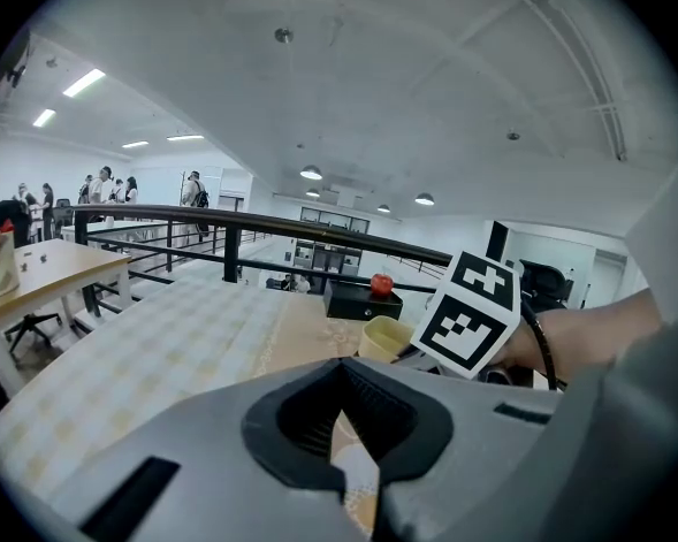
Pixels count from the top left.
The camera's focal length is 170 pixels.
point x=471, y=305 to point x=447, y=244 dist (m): 6.54
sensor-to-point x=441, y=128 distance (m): 2.83
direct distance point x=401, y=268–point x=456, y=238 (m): 2.43
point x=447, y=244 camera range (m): 5.47
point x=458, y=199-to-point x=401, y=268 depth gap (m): 2.09
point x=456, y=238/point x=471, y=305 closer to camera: point x=471, y=305
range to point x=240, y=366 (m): 0.25
